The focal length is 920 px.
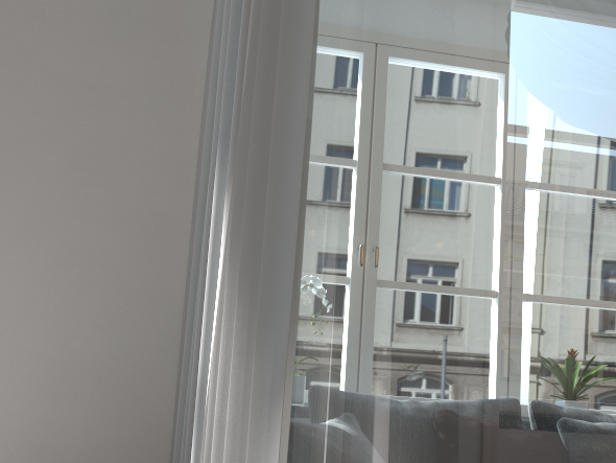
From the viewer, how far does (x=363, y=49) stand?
1248 millimetres

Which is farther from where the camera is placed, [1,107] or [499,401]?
[1,107]

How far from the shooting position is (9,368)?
279 centimetres

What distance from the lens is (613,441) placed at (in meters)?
0.50

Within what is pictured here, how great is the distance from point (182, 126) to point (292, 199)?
189cm

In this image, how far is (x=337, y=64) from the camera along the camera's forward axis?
1.42 meters

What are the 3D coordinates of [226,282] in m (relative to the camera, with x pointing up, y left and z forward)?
(-0.07, 0.11, 1.19)

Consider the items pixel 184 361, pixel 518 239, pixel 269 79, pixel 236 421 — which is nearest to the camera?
pixel 518 239

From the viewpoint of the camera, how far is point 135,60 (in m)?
3.04

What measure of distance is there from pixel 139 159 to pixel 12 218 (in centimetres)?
43

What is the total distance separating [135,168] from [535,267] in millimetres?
2454

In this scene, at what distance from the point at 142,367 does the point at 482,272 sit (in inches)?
89.1

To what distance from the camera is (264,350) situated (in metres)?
1.15

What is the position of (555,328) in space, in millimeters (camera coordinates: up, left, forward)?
(-63, -161, 590)

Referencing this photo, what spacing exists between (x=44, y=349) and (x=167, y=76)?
0.95m

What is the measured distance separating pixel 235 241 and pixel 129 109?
1.91 metres

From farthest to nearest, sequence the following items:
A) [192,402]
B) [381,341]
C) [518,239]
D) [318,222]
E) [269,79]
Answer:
1. [192,402]
2. [318,222]
3. [269,79]
4. [381,341]
5. [518,239]

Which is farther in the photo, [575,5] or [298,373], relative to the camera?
[298,373]

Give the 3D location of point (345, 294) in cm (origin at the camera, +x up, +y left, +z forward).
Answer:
(-8, -5, 121)

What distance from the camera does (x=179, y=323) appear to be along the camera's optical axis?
9.53 ft

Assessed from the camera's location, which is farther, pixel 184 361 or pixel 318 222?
pixel 184 361

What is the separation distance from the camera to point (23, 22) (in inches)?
118

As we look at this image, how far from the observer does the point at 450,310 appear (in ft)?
2.61
